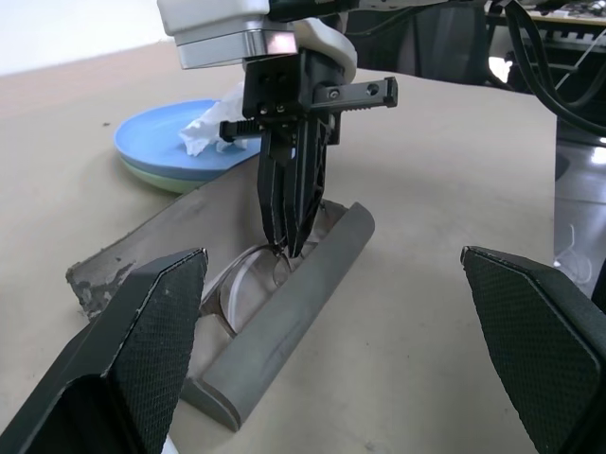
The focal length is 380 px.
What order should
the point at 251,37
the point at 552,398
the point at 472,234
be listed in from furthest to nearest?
the point at 472,234 > the point at 251,37 > the point at 552,398

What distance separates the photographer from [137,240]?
0.161m

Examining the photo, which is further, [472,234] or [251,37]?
[472,234]

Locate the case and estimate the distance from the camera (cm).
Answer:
(285,302), 17.7 cm

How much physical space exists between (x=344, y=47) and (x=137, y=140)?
21.7 centimetres

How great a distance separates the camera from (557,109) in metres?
0.226

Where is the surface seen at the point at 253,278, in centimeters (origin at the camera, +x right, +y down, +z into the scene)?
(-2.6, 2.5, 19.3)

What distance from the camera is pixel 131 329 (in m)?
0.062

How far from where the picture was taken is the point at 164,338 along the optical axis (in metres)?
0.074

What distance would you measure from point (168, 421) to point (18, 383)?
127 millimetres

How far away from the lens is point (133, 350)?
62 mm

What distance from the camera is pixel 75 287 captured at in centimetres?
13.9

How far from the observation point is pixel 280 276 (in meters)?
0.199

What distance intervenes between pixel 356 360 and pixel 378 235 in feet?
0.322

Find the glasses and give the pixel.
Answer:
(249,286)

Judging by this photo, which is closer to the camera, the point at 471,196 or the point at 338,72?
the point at 338,72

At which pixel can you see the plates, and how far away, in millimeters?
[162,151], 328 millimeters

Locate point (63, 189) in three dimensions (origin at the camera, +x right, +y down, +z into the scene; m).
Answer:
(-0.188, -0.032, 0.287)

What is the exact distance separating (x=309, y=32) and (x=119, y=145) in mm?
195

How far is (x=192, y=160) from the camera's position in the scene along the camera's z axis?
12.28 inches
